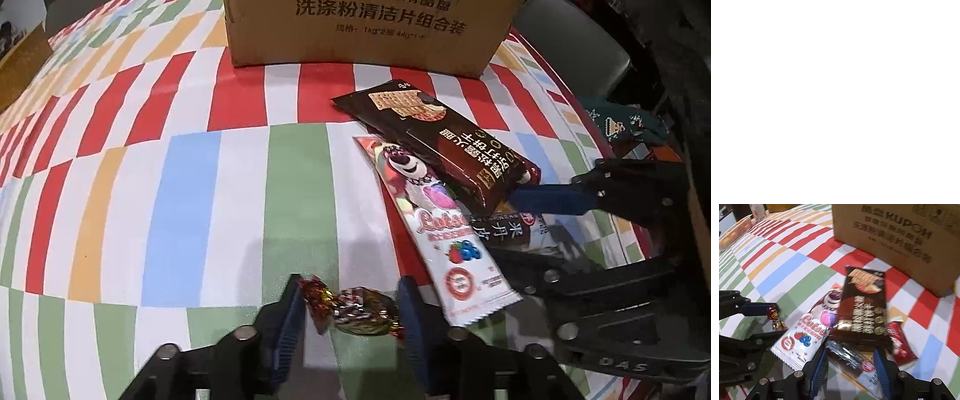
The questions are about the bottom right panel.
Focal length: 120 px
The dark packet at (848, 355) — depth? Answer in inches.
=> ~4.5 inches
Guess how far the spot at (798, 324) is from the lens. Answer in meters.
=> ~0.119 meters
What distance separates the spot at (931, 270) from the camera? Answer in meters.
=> ~0.140 meters
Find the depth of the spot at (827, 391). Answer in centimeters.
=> ~11.1 centimeters
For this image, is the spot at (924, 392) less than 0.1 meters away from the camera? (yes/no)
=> yes
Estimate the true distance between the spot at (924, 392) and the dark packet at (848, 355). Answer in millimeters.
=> ~80 millimeters
